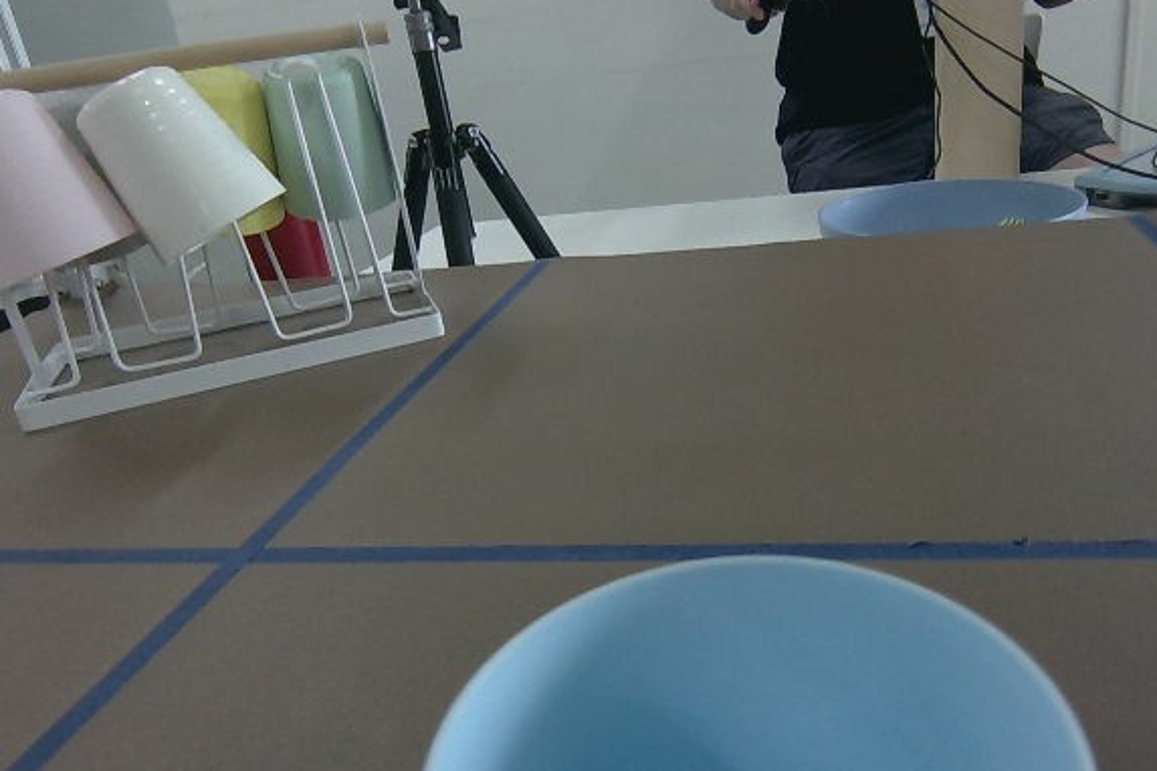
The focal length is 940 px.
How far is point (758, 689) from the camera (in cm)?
14.2
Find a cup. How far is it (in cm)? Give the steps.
Pixel: (326, 122)
Opposite edges: (313, 56), (345, 216)
Span in the image = √((345 - 313)² + (216 - 56)²) = 163 px
True span ≈ 8.9 cm
Distance = focal length · true span / span in the image = 940 · 8.9 / 163 = 51.3 cm
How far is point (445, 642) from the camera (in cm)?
28.1
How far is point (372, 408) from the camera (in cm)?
46.1
